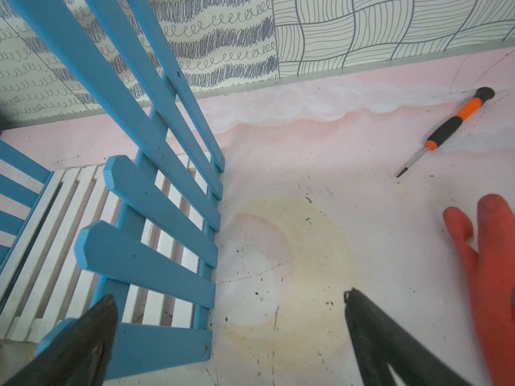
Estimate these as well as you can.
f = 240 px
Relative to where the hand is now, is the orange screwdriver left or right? right
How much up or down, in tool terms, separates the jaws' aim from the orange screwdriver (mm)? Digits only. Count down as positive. -15
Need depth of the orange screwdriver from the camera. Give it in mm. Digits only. 248
